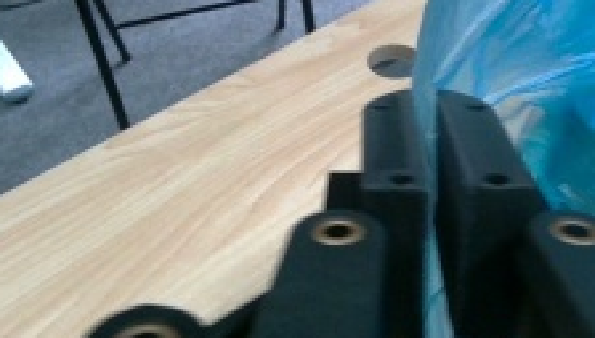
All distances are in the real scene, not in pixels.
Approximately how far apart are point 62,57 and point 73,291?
4.460ft

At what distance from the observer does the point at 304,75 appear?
0.496 metres

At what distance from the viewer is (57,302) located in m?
0.371

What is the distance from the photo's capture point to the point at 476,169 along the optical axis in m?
0.081

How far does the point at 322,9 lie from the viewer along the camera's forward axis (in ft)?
5.394

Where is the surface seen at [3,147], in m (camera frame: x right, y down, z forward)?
(-0.646, -0.051, 1.370)

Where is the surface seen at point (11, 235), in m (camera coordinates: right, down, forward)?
(-0.186, 0.042, 0.409)

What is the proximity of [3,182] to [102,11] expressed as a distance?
41.7 cm

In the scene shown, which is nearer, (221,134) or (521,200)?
(521,200)

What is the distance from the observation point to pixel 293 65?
507mm

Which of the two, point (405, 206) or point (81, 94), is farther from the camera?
point (81, 94)

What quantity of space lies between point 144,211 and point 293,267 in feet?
1.176

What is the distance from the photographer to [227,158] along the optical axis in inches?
17.22

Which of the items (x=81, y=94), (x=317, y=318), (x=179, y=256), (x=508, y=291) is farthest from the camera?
(x=81, y=94)

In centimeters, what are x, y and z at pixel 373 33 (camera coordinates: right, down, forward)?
(7.2, -12.7, 53.0)

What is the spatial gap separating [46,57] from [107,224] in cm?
134.6

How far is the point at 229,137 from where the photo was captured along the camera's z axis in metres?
0.453

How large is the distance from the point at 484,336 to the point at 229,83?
0.433 m

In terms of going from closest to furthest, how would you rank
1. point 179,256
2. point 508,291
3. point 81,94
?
point 508,291 → point 179,256 → point 81,94

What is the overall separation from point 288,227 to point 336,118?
109 millimetres

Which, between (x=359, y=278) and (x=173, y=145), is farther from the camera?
(x=173, y=145)

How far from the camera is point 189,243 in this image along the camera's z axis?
389 millimetres

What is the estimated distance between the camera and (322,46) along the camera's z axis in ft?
1.711
